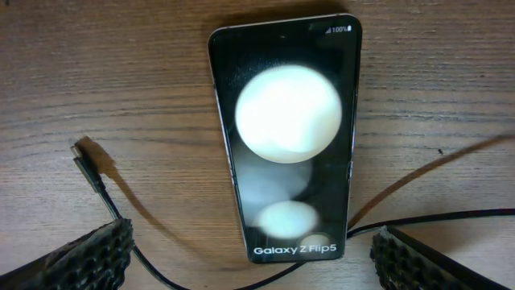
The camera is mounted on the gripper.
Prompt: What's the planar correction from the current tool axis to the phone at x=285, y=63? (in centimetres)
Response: 1.4 centimetres right, then 5.3 centimetres up

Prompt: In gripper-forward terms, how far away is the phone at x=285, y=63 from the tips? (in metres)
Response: 0.057 metres

